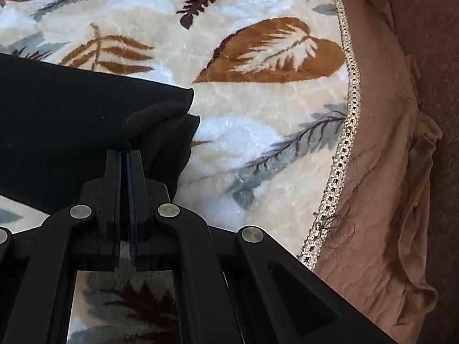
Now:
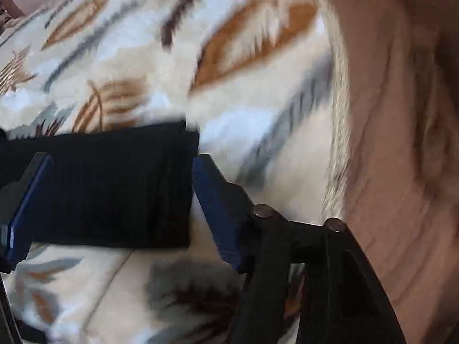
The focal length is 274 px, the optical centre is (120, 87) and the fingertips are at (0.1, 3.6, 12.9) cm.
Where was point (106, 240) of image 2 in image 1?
[53, 209]
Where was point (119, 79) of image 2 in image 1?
[127, 35]
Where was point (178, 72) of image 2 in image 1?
[190, 54]
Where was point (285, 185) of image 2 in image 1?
[274, 211]
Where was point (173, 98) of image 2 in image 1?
[178, 77]
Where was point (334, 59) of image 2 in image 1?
[348, 110]
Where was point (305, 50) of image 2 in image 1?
[324, 88]
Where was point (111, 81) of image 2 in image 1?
[118, 33]
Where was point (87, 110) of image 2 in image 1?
[82, 52]
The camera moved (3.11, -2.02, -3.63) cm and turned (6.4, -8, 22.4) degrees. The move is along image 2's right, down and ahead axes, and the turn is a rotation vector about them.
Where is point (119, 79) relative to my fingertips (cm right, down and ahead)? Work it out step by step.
Match in image 1: (127, 35)
Lens distortion: small
Corrected for the turn = (127, 35) rotated by (-6.4, 8, -22.4) degrees = (150, 59)
Parallax in x = 150 - 119 = 31 px
Pixels from centre = 150 - 120 = 30 px
Depth = (focal length * move right - pixels from centre * move ahead) / parallax = (274 * 3.11 - 30 * (-3.63)) / 31 = (852.14 - (-108.9)) / 31 = 961.04 / 31 = 31.0 cm
Right of the camera = (x - centre x) * depth / focal length = (119 - 120) * 31.0 / 274 = -0.1 cm
Down from the camera = (y - centre y) * depth / focal length = (79 - 87) * 31.0 / 274 = -0.9 cm
Offset = (right, down, depth) - fingertips = (-0.1, -0.9, 31.0) - (0.1, 3.6, 12.9) = (-0.2, -4.5, 18.1) cm
Between the fingers? no
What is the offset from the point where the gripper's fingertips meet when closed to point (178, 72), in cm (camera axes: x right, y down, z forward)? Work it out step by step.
Match in image 1: (190, 54)
Lens distortion: small
Corrected for the turn = (190, 54) rotated by (-6.4, 8, -22.4) degrees = (218, 51)
Parallax in x = 218 - 178 = 40 px
Pixels from centre = 218 - 120 = 98 px
Depth = (focal length * move right - pixels from centre * move ahead) / parallax = (274 * 3.11 - 98 * (-3.63)) / 40 = (852.14 - (-355.74)) / 40 = 1207.88 / 40 = 30.2 cm
Right of the camera = (x - centre x) * depth / focal length = (178 - 120) * 30.2 / 274 = 6.4 cm
Down from the camera = (y - centre y) * depth / focal length = (72 - 87) * 30.2 / 274 = -1.7 cm
Offset = (right, down, depth) - fingertips = (6.4, -1.7, 30.2) - (0.1, 3.6, 12.9) = (6.3, -5.3, 17.3) cm
Between the fingers? no
